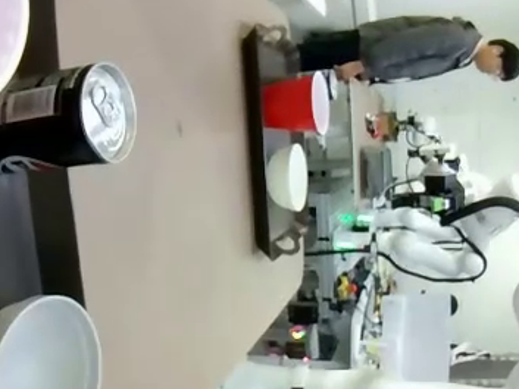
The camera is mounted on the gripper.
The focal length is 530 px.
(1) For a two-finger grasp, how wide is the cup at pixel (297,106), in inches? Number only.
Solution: 4.7
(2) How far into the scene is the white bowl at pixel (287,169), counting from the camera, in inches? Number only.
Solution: 35.7
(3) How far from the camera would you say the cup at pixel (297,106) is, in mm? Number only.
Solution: 888
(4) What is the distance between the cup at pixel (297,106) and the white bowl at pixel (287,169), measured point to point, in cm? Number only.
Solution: 11.1
